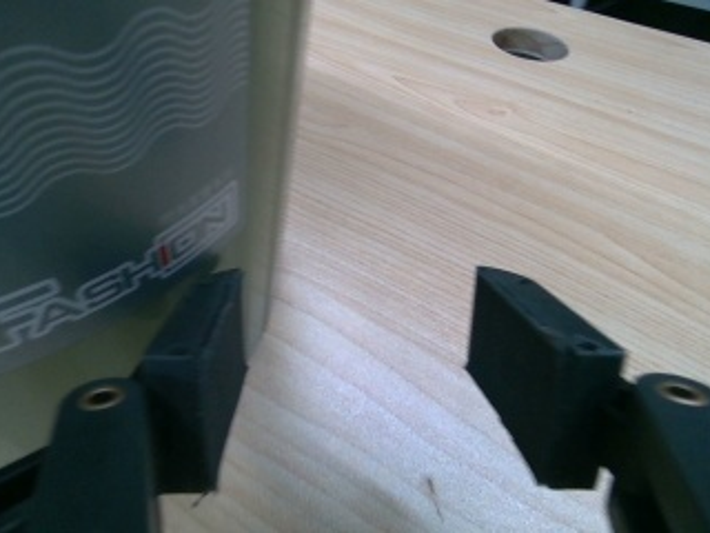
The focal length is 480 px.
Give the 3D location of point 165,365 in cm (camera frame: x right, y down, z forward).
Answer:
(-2.5, 1.3, 6.2)

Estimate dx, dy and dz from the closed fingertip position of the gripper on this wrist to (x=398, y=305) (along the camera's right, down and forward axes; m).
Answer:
(0.016, 0.007, 0.061)

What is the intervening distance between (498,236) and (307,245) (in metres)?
0.08

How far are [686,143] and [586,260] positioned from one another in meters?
0.12

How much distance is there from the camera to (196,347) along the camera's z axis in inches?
2.56

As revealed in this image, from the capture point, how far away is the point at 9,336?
0.06m

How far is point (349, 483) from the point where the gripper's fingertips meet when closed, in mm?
56

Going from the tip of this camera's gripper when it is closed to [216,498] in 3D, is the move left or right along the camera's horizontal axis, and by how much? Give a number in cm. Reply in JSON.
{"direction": "left", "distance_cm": 3.6}

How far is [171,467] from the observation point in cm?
6.6

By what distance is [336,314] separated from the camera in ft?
0.55

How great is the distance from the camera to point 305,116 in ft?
0.81

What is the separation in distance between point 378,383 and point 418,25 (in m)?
0.27

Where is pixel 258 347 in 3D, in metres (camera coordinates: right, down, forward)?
(-0.032, 0.027, 0.156)

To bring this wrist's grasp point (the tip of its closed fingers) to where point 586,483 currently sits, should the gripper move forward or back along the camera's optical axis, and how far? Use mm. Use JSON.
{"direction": "back", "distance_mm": 34}

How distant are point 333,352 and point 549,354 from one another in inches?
3.59

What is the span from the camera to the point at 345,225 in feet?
0.65

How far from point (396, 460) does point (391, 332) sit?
0.04 meters

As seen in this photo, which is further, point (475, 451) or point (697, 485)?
point (475, 451)

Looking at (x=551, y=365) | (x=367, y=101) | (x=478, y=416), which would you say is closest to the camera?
(x=551, y=365)

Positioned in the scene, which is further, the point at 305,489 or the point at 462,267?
the point at 462,267

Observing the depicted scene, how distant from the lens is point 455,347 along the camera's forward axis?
0.540ft

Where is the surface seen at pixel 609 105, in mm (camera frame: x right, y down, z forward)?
(142, -90, 282)

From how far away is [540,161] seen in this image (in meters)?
0.24

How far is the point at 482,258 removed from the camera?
0.634 feet

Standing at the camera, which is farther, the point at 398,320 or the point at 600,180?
the point at 600,180

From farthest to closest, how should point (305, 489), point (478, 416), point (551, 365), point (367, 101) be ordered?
point (367, 101) > point (478, 416) > point (305, 489) > point (551, 365)

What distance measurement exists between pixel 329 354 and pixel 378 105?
15.6 cm
